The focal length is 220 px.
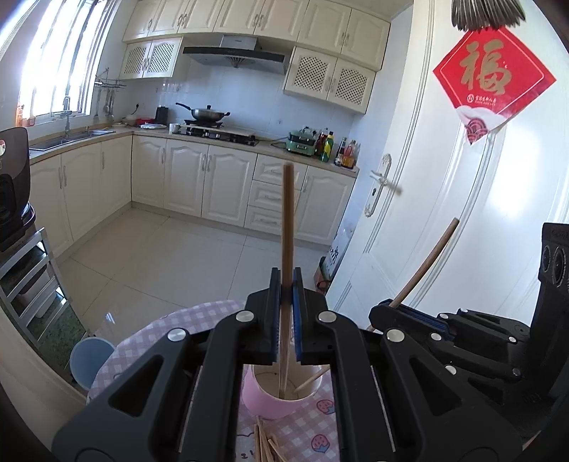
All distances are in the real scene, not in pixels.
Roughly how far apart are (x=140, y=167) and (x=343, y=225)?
1.819m

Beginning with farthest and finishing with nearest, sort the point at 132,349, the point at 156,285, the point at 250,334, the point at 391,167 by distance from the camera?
the point at 156,285, the point at 391,167, the point at 132,349, the point at 250,334

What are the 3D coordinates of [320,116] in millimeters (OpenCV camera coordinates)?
(345, -1021, 2008)

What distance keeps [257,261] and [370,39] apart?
7.069 feet

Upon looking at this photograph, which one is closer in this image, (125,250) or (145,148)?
(125,250)

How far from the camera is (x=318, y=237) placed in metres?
1.973

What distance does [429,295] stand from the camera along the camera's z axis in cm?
46.2

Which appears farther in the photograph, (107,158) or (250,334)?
(107,158)

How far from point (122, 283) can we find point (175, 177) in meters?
1.030

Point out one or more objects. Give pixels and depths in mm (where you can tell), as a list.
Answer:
- checked table (150, 335): 270 mm
- blue bin (89, 359)
- pink cup (281, 403): 162 mm
- white door (445, 220): 448 mm
- wooden chopstick (287, 227)

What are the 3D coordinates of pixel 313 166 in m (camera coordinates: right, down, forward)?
(0.217, -0.416, 1.697)

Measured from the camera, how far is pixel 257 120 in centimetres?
203.3

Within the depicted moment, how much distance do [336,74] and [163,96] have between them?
71.93 inches

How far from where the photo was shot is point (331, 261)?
1.352 meters

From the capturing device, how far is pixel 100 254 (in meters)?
1.162

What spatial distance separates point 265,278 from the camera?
1.512 meters

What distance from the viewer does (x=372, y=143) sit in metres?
1.540

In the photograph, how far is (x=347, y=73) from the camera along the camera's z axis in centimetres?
158.3
